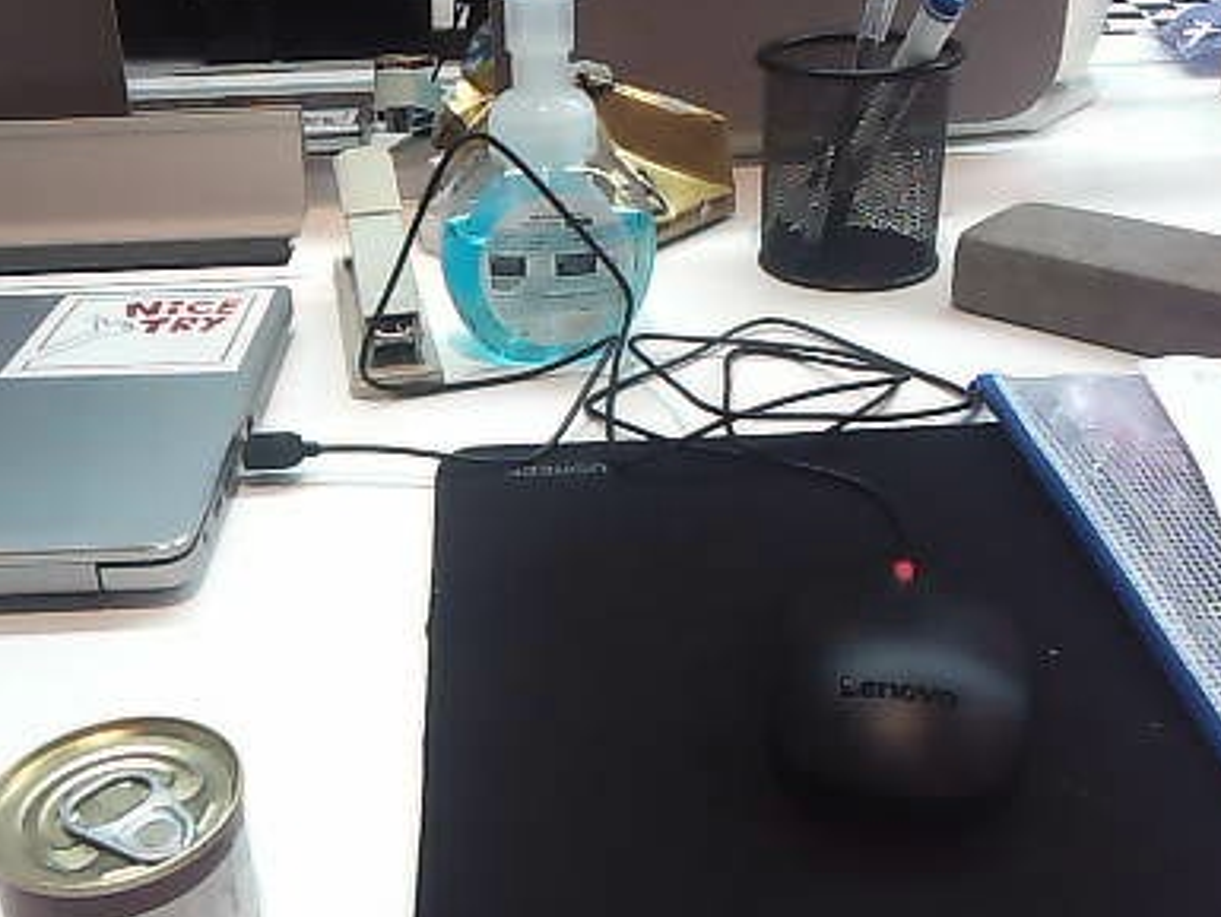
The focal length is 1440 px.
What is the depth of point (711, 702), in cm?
37.6
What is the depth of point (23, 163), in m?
0.764
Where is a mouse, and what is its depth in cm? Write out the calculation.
Pixel: (902, 696)
Endpoints: (777, 676), (1030, 689)
Size in the image = sqrt((1030 - 777)^2 + (689 - 676)^2) = 253 px
True size ≈ 5.8 cm
Depth = focal length * true size / size in the image = 1440 * 5.8 / 253 = 33.0 cm
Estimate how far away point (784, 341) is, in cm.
59.0
